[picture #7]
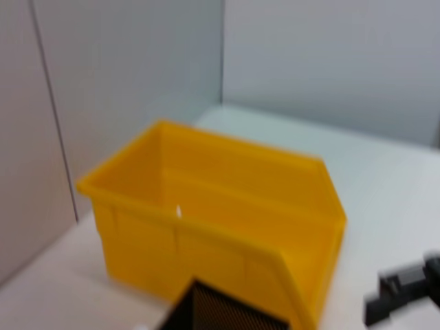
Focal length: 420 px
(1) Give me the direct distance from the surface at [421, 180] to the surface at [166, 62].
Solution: Straight-line distance, the surface at [421, 180] to the surface at [166, 62]: 399 mm.
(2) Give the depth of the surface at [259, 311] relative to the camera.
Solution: The range from the camera to the surface at [259, 311] is 273 mm.
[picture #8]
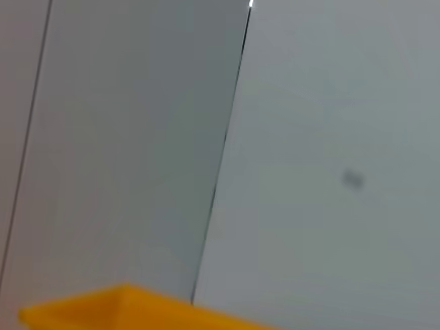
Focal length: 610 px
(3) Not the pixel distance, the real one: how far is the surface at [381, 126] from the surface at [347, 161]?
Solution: The surface at [381, 126] and the surface at [347, 161] sit about 68 mm from each other.
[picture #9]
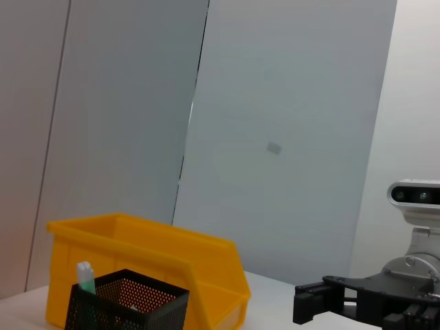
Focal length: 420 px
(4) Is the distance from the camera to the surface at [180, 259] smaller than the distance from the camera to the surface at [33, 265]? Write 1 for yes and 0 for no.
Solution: 1
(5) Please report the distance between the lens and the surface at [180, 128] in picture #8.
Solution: The depth of the surface at [180, 128] in picture #8 is 793 mm.
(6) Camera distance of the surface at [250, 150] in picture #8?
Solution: In camera coordinates, the surface at [250, 150] in picture #8 has a depth of 920 mm.
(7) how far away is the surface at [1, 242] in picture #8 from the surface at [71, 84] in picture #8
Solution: Measured point to point, the surface at [71, 84] in picture #8 and the surface at [1, 242] in picture #8 are 158 mm apart.
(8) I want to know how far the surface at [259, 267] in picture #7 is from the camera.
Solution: The distance between the lens and the surface at [259, 267] in picture #7 is 321 mm.
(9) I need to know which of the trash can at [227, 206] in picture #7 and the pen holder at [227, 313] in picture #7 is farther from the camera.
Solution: Of the trash can at [227, 206] in picture #7 and the pen holder at [227, 313] in picture #7, the more distant from the viewpoint is the trash can.
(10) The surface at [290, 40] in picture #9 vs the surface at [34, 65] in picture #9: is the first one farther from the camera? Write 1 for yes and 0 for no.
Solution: 1
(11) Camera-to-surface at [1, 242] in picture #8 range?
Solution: From where the picture was taken, the surface at [1, 242] in picture #8 is about 543 mm away.
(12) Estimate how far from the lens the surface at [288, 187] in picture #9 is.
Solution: The surface at [288, 187] in picture #9 sits 919 mm from the camera.
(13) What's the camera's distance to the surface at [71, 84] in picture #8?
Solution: Relative to the camera, the surface at [71, 84] in picture #8 sits at a depth of 589 mm.
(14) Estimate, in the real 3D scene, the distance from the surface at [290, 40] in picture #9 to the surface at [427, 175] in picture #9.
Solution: The vector from the surface at [290, 40] in picture #9 to the surface at [427, 175] in picture #9 has a length of 1224 mm.
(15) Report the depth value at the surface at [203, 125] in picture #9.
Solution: From the lens, the surface at [203, 125] in picture #9 is about 951 mm away.
